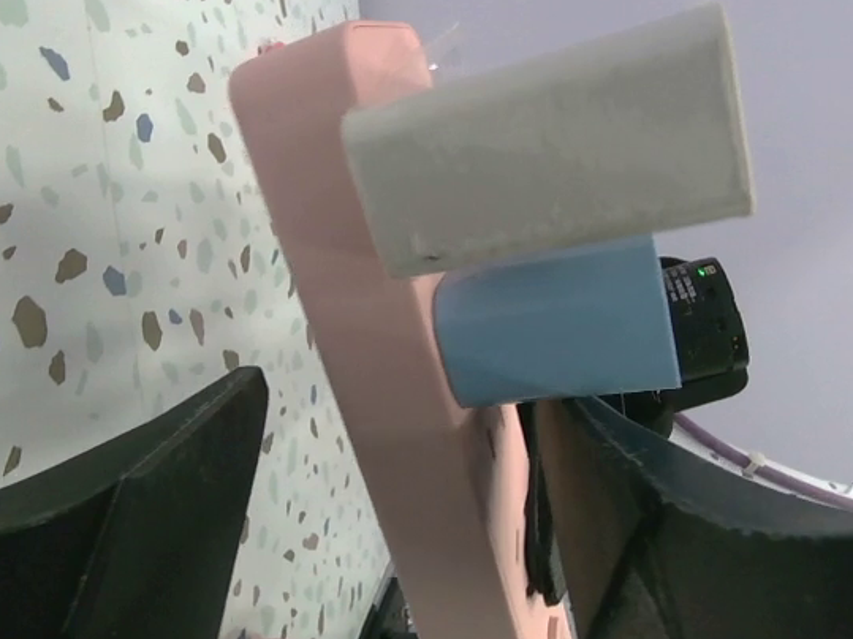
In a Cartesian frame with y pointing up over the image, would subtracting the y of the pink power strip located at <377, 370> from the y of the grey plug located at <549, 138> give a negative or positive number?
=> positive
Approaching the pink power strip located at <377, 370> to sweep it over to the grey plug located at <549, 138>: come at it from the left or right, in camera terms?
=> left
